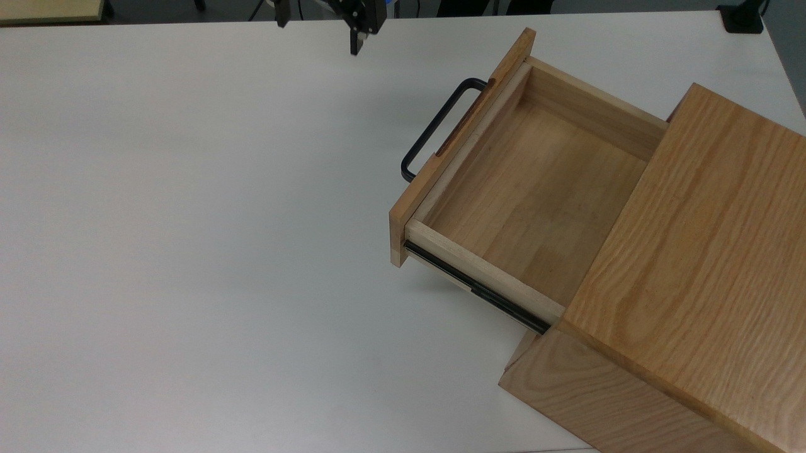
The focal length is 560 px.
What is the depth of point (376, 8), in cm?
57.8
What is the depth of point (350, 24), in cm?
60.3
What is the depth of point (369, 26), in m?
0.59
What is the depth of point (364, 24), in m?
0.60
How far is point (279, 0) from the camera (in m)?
0.63
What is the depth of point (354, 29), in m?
0.61
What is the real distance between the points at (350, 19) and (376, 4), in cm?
3.8
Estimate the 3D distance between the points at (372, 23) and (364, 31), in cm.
2.4
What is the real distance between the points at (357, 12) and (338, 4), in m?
0.04
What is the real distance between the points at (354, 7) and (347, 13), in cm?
2.3
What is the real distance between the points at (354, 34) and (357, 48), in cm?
2.4
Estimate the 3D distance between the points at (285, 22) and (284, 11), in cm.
1.5
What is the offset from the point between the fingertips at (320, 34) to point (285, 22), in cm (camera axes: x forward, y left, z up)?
-0.1, 4.1, 1.4
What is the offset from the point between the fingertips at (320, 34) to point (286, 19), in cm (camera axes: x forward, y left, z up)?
-0.1, 4.0, 1.8
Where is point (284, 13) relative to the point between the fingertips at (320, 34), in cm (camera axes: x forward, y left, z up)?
-0.9, 4.0, 2.1
